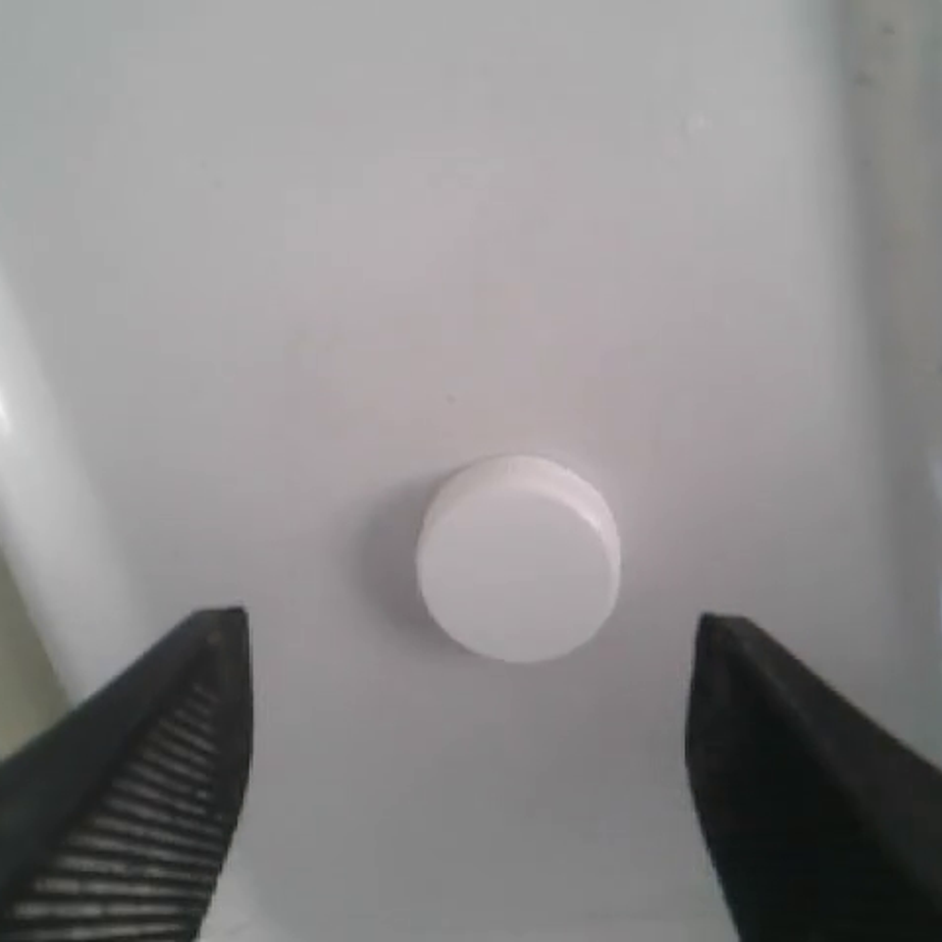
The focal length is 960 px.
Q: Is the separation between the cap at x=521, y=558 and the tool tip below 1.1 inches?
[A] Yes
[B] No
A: B
